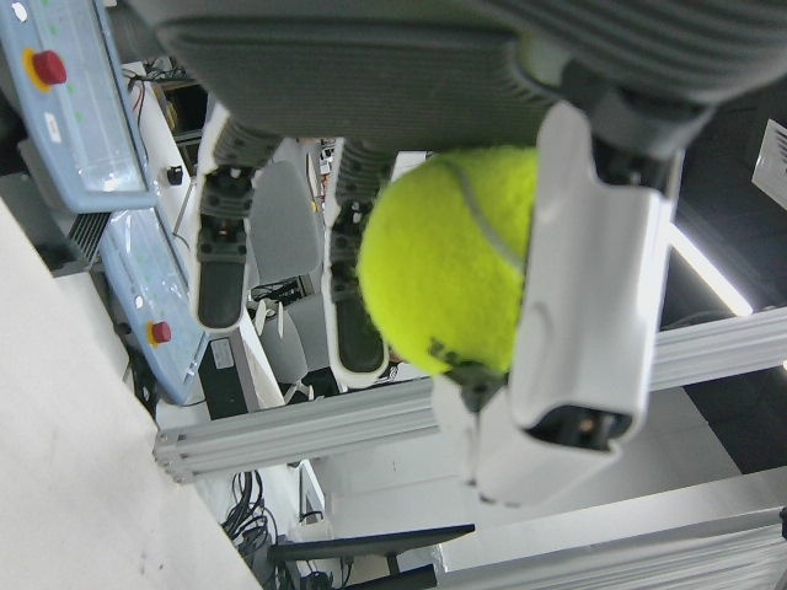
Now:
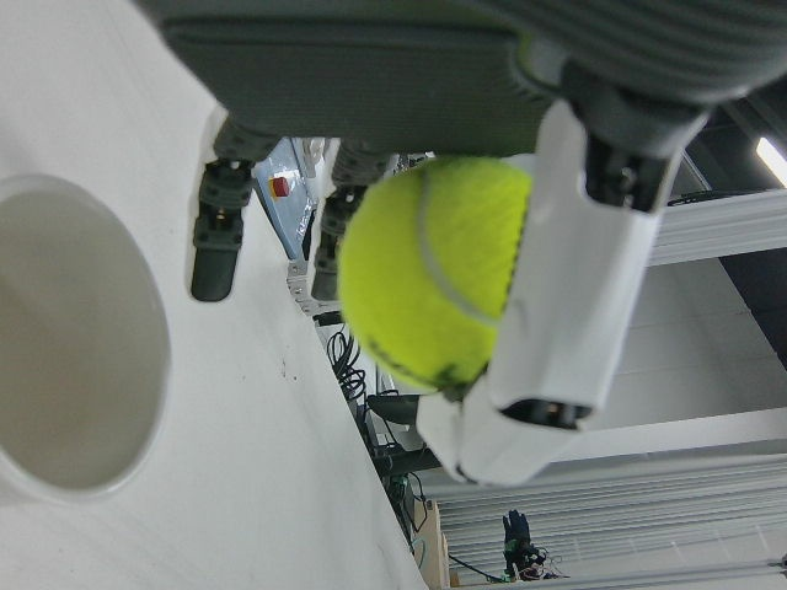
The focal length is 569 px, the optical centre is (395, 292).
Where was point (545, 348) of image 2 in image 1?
moved
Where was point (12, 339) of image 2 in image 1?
out of view
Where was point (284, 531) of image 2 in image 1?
out of view
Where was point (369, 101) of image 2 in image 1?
on the gripper
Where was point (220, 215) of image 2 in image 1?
moved
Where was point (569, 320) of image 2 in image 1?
moved
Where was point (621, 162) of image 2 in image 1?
on the gripper
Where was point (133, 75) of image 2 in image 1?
out of view
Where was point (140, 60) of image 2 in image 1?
out of view
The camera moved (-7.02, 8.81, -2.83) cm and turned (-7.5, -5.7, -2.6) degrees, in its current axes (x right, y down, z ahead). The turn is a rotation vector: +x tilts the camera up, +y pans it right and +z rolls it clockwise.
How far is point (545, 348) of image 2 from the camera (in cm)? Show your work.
Same point in image 1: it moved, so can't triangulate
Depth: about 8.0 cm
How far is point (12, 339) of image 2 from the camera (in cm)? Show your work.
Same point in image 1: out of view, so can't triangulate
Depth: about 22.1 cm
